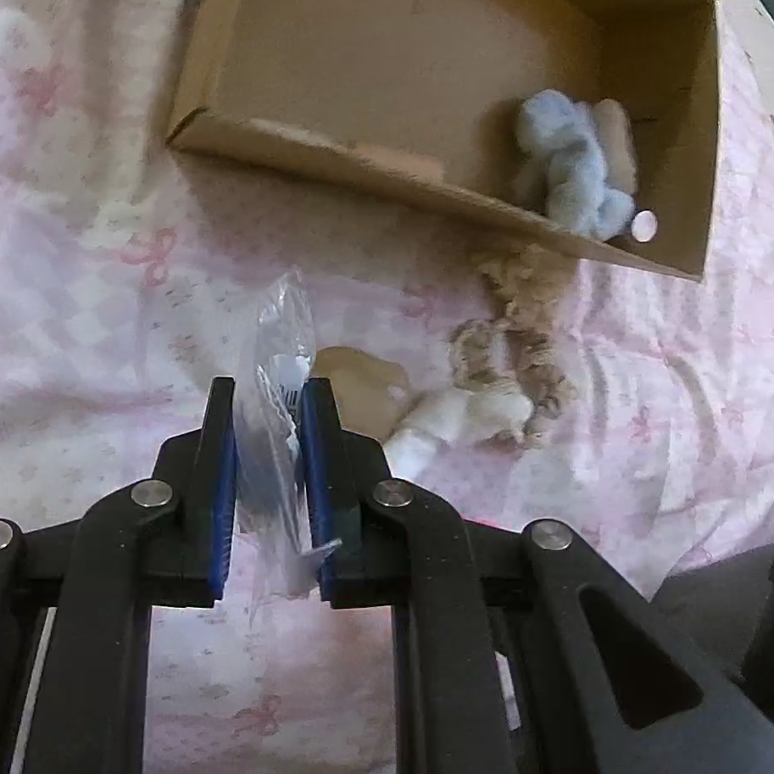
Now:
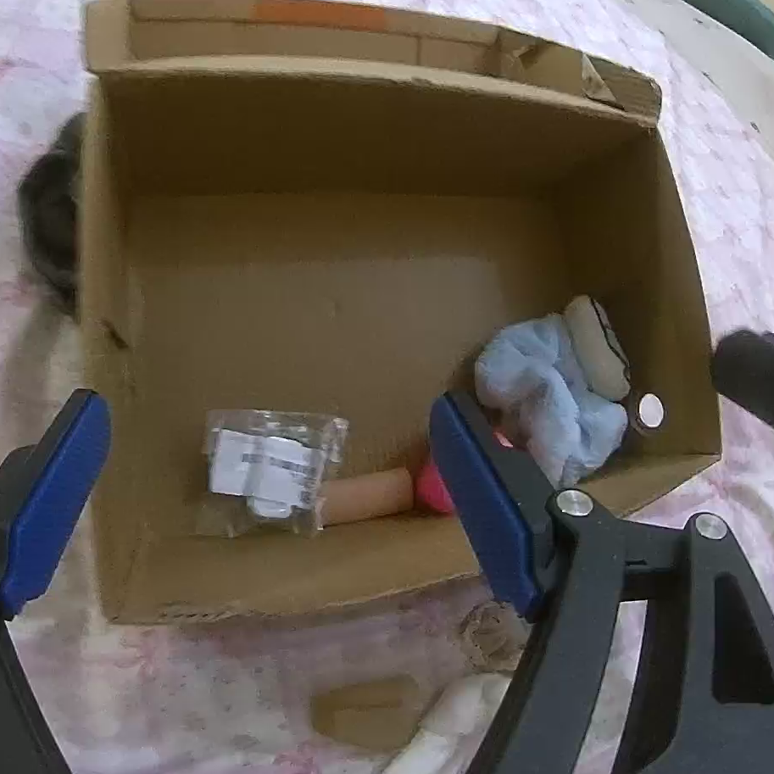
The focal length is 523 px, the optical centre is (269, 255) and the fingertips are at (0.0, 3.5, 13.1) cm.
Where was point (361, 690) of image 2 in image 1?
[361, 357]
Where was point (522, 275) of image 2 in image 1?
[565, 64]
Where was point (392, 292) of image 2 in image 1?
[465, 16]
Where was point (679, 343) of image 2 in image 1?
[686, 176]
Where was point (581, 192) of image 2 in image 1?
[629, 31]
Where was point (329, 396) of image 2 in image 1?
[395, 69]
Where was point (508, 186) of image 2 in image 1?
out of view
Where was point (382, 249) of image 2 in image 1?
out of view
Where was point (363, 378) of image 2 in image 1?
[426, 69]
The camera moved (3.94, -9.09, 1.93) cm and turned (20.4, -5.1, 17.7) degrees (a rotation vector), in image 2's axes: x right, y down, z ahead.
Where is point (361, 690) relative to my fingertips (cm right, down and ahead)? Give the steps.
Match in image 1: (361, 357)
Lens distortion: too large to triangulate
Depth ~ 17.0 cm
Right of the camera ~ 4.1 cm
Down from the camera ~ 19.3 cm
From the fingertips = (right, down, depth) - fingertips = (4.1, 19.3, 17.0) - (0.0, 3.5, 13.1) = (4.1, 15.8, 3.9) cm
Is that point where the fingertips would close? no
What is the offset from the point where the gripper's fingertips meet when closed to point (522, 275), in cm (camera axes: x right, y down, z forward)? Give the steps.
Match in image 1: (565, 64)
Lens distortion: too large to triangulate
Depth ~ 29.4 cm
Right of the camera ~ 15.5 cm
Down from the camera ~ 1.2 cm
From the fingertips = (right, down, depth) - fingertips = (15.5, 1.2, 29.4) - (0.0, 3.5, 13.1) = (15.5, -2.3, 16.3) cm
Is that point where the fingertips would close? no
